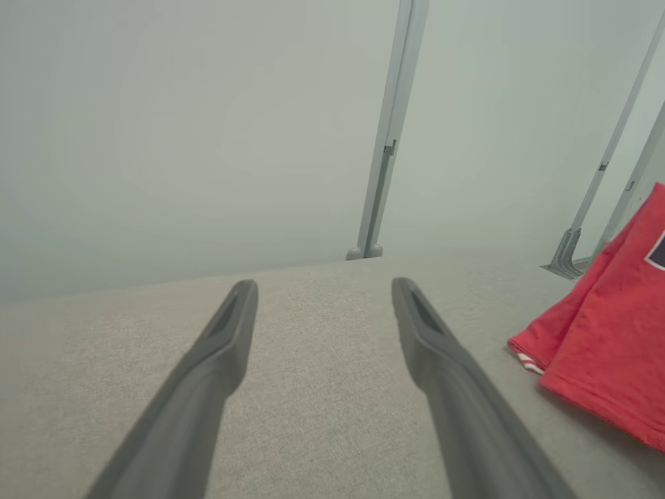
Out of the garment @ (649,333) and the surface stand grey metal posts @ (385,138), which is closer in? the garment
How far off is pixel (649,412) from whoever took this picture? 23.3 cm
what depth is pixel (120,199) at 57.6 cm
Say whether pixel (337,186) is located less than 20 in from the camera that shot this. no
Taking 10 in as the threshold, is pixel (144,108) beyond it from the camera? yes
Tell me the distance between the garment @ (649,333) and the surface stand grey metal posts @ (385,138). 62.2 cm
